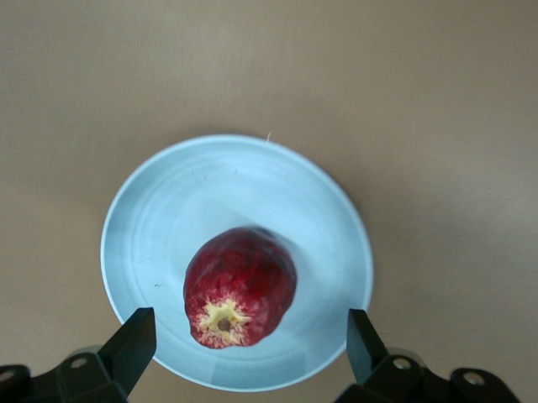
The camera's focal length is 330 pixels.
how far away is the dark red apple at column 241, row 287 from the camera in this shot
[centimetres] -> 17.4 centimetres
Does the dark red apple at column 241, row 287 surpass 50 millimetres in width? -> Yep
